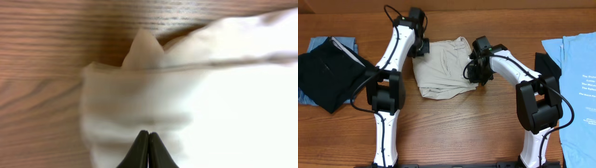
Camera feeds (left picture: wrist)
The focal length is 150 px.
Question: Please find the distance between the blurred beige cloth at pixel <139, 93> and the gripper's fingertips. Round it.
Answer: 2 inches

